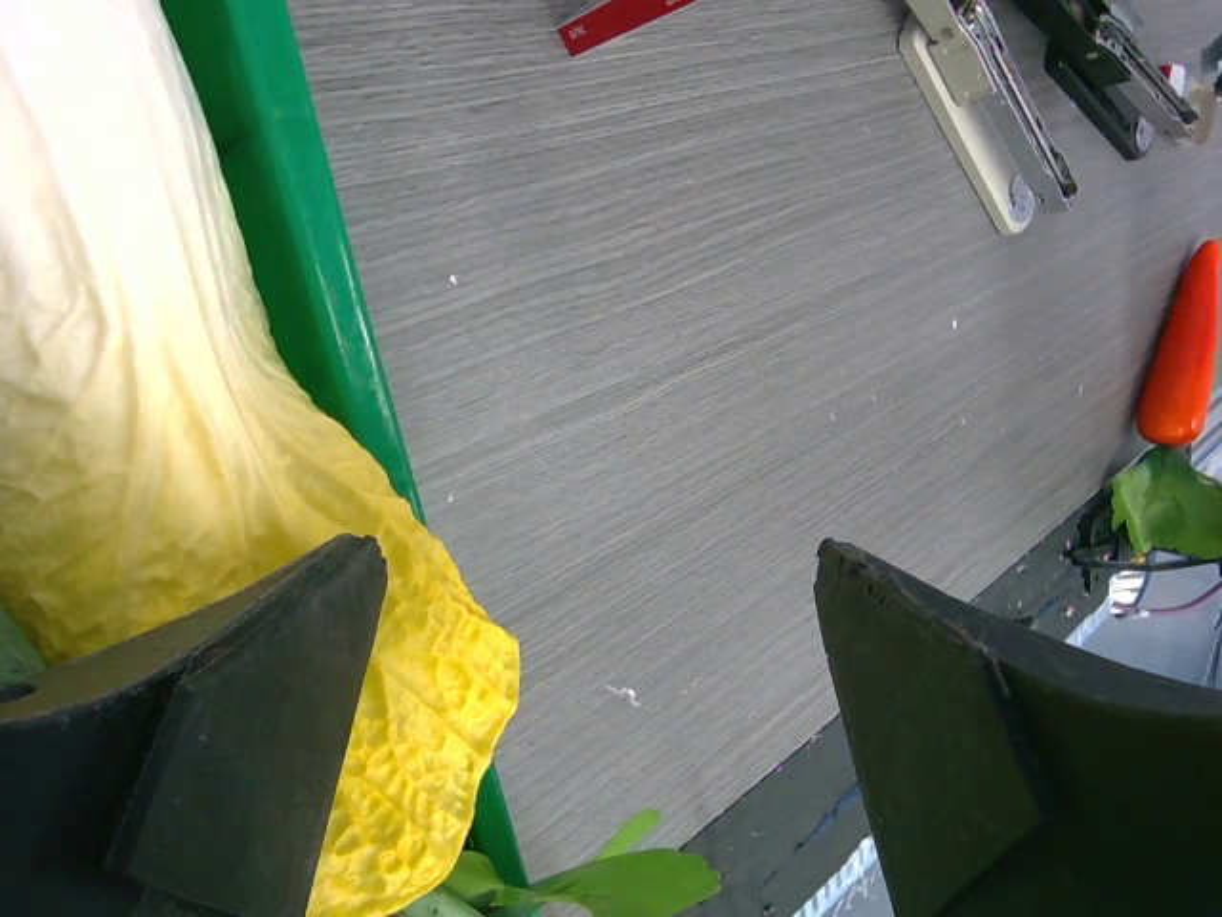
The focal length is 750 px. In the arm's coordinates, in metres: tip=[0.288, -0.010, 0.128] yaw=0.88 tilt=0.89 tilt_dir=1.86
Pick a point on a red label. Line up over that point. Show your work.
Red label: at (587, 33)
Where the gripper would land: (391, 466)
Error right in the image ~ 0.064 m
Error up in the image ~ 0.138 m
Image right, in the arm's axes = (cos(yaw), sin(yaw)) = (cos(0.88), sin(0.88)) = (0.637, 0.771)
Image up, in the arm's axes = (-sin(yaw), cos(yaw)) = (-0.771, 0.637)
Move = error right * image right + error up * image up = 0.064 * (0.637, 0.771) + 0.138 * (-0.771, 0.637) = (-0.066, 0.137) m
Goal = tip + move = (0.288, -0.010) + (-0.066, 0.137) = (0.222, 0.127) m
Length of the move = sqrt((-0.066)**2 + 0.137**2) = 0.152 m
Lined up before the move (within 0.02 m)? 0.152 >= 0.02, so no
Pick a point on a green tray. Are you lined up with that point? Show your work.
Green tray: at (239, 42)
Where the gripper would land: (391, 466)
Error right in the image ~ -0.050 m
Error up in the image ~ 0.099 m
Image right, in the arm's axes = (cos(yaw), sin(yaw)) = (cos(0.88), sin(0.88)) = (0.637, 0.771)
Image up, in the arm's axes = (-sin(yaw), cos(yaw)) = (-0.771, 0.637)
Move = error right * image right + error up * image up = -0.050 * (0.637, 0.771) + 0.099 * (-0.771, 0.637) = (-0.108, 0.025) m
Goal = tip + move = (0.288, -0.010) + (-0.108, 0.025) = (0.180, 0.015) m
Length of the move = sqrt((-0.108)**2 + 0.025**2) = 0.111 m
Lined up (within 0.02 m)? 0.111 >= 0.02, so no
